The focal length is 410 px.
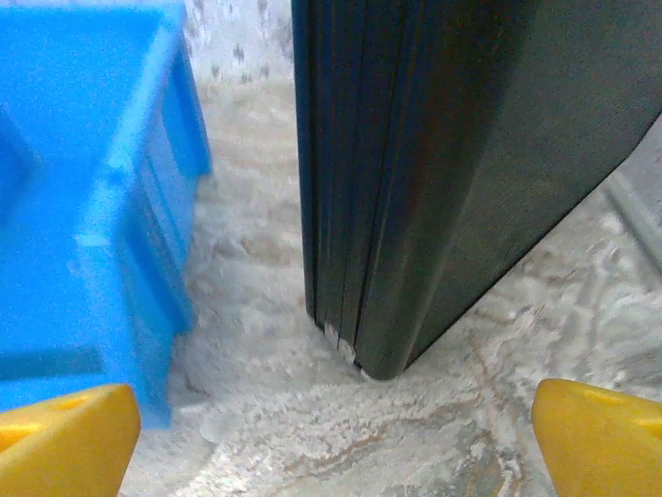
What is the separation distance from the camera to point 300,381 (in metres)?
0.217

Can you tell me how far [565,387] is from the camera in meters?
0.084

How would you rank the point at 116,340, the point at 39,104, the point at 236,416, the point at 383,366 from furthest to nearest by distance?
the point at 39,104, the point at 236,416, the point at 383,366, the point at 116,340

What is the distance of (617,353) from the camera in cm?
23.2

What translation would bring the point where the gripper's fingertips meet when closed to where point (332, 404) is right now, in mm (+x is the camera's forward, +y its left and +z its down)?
(116, 1, 45)

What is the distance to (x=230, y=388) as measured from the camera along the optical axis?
21.3 centimetres

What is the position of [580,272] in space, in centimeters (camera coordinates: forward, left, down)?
(26.8, -16.6, 1.6)

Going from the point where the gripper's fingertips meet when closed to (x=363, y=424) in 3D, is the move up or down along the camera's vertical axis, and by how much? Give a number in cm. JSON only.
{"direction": "down", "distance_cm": 5.3}

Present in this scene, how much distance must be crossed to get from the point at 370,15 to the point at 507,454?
202 mm

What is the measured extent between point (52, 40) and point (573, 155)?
0.311 meters

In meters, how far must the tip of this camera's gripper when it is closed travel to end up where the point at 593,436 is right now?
0.051

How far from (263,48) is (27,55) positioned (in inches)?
8.50

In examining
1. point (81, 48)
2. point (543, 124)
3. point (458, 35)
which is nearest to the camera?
point (458, 35)

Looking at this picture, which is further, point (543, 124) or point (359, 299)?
point (359, 299)

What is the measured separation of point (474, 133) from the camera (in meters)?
0.088

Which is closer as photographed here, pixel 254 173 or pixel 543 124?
pixel 543 124

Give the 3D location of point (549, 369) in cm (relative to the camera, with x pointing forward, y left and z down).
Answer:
(22.4, -12.2, 6.7)

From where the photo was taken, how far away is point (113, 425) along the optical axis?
0.277 feet

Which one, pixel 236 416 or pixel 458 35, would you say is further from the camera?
pixel 236 416

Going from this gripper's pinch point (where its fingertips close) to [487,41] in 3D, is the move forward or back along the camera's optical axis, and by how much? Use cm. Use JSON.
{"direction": "back", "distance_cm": 1.8}

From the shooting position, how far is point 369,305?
6.14 inches

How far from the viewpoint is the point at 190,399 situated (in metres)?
0.209

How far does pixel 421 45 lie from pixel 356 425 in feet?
0.587

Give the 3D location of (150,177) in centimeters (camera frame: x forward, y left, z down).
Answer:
(18.8, 8.5, -3.3)

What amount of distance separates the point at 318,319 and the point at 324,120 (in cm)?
11.9

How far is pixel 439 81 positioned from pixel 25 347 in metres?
0.255

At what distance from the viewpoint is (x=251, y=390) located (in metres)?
0.213
